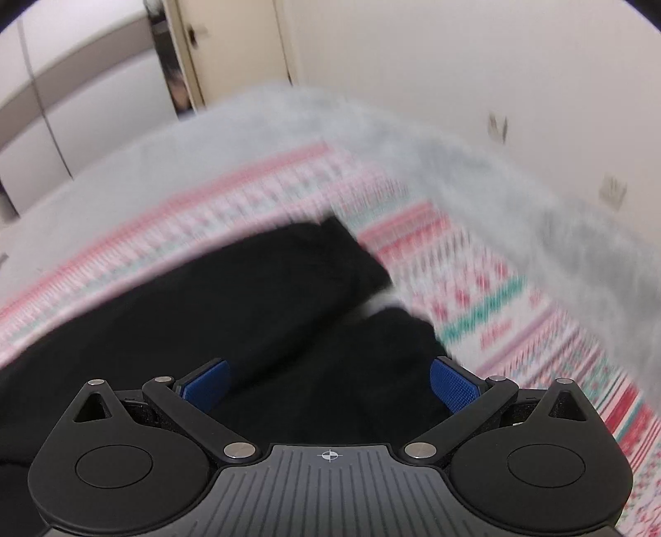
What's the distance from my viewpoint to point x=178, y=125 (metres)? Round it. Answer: ~0.98 m
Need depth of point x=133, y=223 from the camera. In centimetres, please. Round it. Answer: ~46 cm
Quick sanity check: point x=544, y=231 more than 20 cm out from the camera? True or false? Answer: true
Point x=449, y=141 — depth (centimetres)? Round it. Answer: ~46 cm
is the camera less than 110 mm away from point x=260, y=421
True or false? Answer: false
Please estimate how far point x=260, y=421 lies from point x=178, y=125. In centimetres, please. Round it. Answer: ~120 cm
